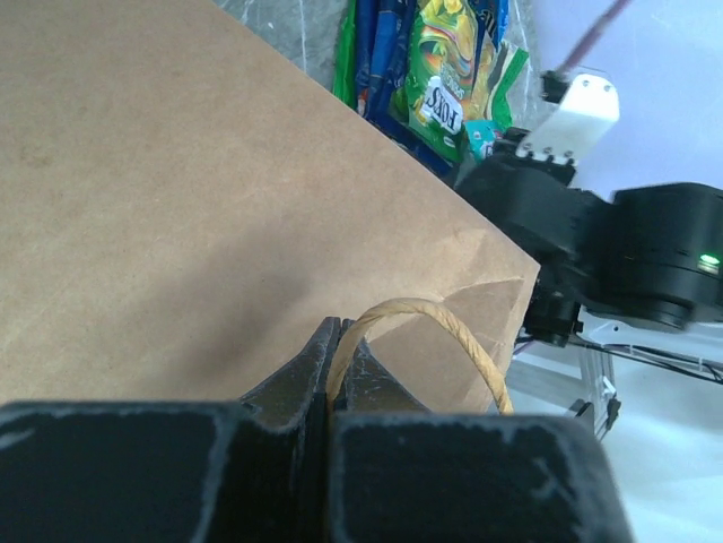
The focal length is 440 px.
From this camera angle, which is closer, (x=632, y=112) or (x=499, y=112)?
(x=499, y=112)

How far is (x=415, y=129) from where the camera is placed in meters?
0.426

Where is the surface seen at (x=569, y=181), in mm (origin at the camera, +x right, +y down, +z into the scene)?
(182, -81, 382)

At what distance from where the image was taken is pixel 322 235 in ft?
0.566

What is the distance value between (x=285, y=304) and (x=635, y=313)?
0.692 ft

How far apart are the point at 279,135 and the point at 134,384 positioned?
10.8 centimetres

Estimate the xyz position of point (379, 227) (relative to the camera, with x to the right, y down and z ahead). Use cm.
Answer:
(0.8, -1.9, 18.2)

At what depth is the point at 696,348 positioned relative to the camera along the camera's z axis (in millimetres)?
423

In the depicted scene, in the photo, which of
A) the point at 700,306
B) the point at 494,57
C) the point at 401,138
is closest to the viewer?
the point at 700,306

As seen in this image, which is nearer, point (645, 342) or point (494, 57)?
point (645, 342)

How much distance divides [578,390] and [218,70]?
999 mm

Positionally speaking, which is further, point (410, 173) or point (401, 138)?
point (401, 138)

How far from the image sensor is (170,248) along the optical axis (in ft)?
0.493

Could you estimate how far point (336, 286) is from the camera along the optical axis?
16.8 centimetres

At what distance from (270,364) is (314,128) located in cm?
10.1

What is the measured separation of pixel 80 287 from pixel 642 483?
4.986 feet

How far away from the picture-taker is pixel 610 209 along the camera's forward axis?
11.22 inches

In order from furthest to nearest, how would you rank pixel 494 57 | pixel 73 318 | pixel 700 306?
pixel 494 57
pixel 700 306
pixel 73 318

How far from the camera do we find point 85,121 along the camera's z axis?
0.153 m

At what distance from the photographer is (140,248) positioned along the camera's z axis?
5.78 inches

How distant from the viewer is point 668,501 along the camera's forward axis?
119.8 centimetres

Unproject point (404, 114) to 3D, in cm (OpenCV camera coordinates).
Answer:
(4.3, -15.3, 42.3)

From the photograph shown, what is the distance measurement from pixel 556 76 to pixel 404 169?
22.2 cm
